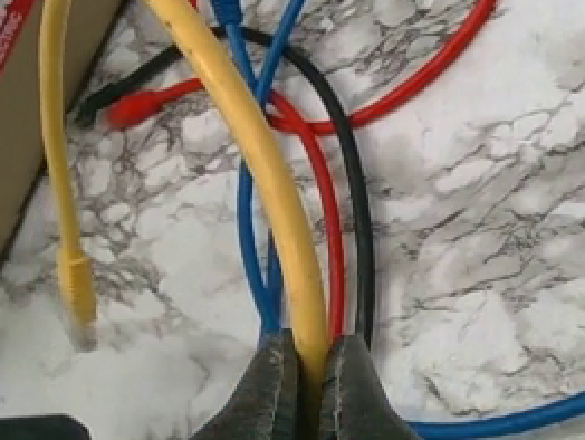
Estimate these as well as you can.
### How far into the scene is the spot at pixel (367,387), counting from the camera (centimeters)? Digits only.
11.6

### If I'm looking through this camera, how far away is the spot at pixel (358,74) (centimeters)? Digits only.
35.8

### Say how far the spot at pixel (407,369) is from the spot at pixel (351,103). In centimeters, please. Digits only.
11.4

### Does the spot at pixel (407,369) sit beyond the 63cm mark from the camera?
No.

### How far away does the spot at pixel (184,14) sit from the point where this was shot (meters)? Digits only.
0.146

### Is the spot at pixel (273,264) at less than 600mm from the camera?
Yes.

